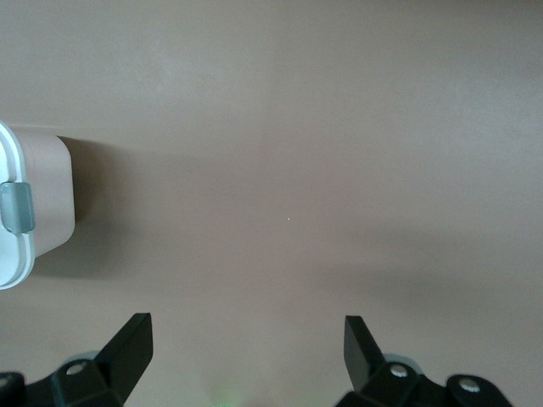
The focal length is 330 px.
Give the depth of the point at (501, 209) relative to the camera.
The camera sees the point at (501, 209) at a depth of 0.54 m.

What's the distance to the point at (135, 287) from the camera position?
Measured from the camera, the point at (135, 287) is 0.61 m away.

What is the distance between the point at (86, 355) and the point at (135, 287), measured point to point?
The estimated distance from the point at (135, 287) to the point at (86, 355) is 0.19 m.

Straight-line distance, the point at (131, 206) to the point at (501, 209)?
A straight line from the point at (131, 206) to the point at (501, 209) would be 0.63 m long.

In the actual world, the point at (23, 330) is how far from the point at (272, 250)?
distance from the point at (23, 330) to the point at (272, 250) is roughly 0.52 m

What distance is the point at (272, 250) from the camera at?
The point at (272, 250) appears at a camera distance of 0.58 m.

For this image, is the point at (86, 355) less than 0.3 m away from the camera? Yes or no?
no

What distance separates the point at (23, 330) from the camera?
The point at (23, 330) lies at roughly 0.64 m from the camera.

